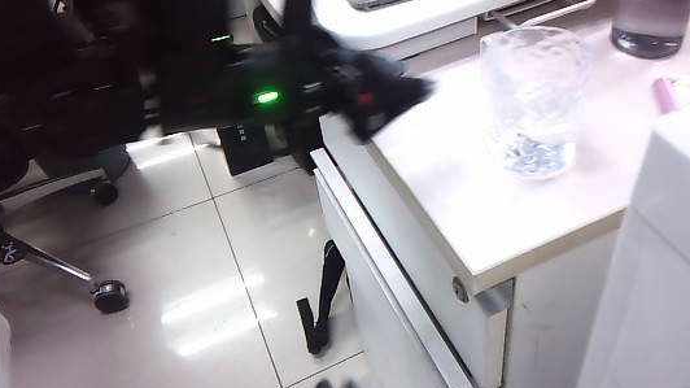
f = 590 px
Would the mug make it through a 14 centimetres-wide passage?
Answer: yep
